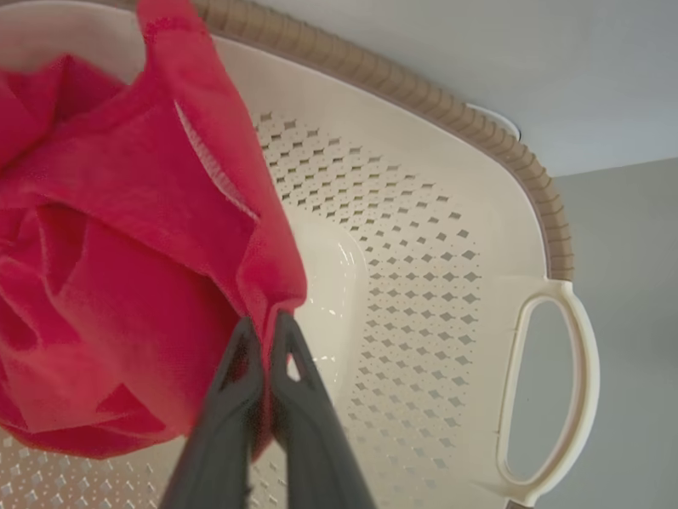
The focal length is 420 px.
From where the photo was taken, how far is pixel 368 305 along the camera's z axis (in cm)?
26.8

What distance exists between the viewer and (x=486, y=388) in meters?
0.212

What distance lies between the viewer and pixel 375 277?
0.267 metres

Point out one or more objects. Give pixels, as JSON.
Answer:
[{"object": "basket", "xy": [368, 65]}, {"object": "red garment", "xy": [105, 243]}]

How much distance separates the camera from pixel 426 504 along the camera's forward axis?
0.682 ft

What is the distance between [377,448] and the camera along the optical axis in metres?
0.235

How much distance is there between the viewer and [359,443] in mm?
242

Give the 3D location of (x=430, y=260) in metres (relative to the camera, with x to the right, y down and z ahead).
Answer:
(0.050, 0.004, 0.244)

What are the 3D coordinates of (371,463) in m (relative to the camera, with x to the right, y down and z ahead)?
(0.019, 0.119, 0.233)

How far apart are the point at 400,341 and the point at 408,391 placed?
0.094 feet

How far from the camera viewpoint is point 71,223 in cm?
12.0

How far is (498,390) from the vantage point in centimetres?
20.7
